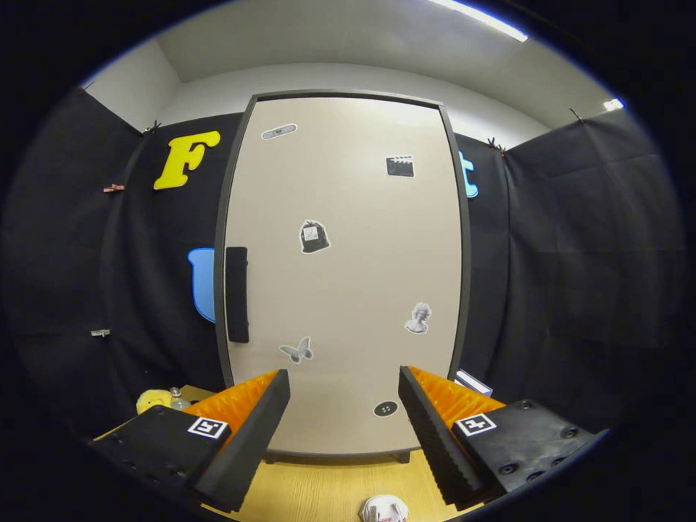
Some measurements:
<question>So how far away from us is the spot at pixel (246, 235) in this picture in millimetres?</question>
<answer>312</answer>
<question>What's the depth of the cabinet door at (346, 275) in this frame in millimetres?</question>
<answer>320</answer>
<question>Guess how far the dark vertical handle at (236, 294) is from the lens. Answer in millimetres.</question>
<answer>292</answer>
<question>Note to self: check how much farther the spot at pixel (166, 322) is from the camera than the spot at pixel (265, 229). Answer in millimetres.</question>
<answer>371</answer>
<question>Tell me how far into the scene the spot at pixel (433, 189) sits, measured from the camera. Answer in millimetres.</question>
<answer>340</answer>
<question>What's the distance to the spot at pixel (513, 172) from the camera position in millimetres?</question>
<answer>943</answer>
